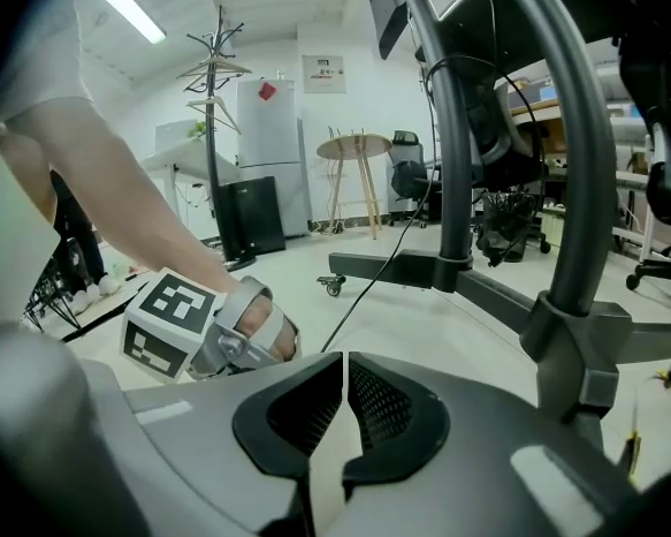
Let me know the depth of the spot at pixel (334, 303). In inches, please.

Maybe 17.5 in.

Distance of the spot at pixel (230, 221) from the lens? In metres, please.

Estimated at 1.011 m.

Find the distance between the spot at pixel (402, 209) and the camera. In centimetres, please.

Estimated at 213.2 cm.

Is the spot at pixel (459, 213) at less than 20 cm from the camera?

No

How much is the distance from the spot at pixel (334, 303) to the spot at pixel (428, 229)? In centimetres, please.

Best guess: 135.6 cm.

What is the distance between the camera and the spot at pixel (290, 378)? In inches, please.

The spot at pixel (290, 378) sits about 2.9 in away.

